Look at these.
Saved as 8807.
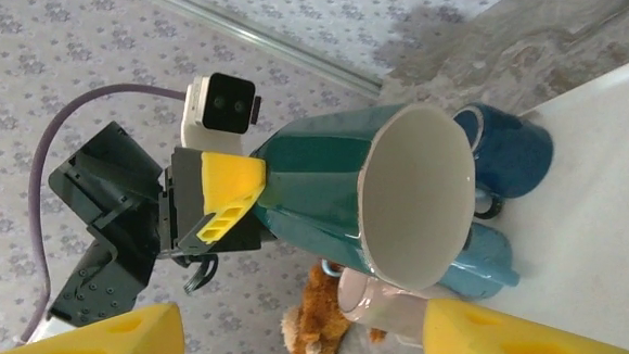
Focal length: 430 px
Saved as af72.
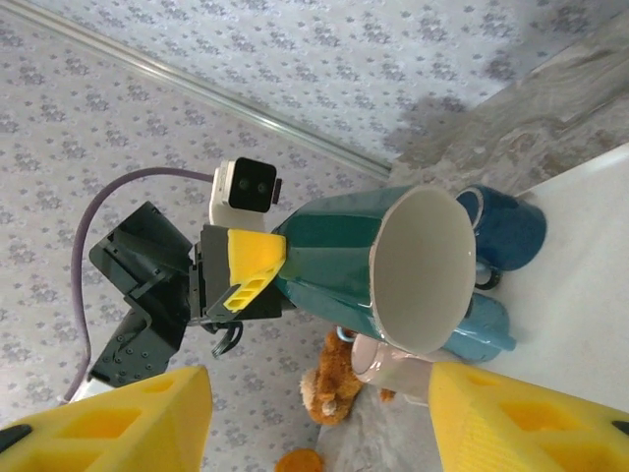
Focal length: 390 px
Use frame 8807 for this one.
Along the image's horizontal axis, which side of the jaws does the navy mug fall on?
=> right
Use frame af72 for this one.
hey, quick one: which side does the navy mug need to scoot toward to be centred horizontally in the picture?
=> left
